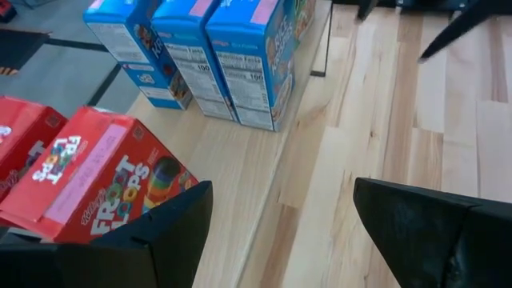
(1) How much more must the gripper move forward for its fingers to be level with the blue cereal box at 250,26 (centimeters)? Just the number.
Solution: 9
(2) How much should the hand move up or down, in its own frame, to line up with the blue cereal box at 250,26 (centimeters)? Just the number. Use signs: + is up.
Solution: +7
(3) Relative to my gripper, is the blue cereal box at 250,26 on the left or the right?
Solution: left
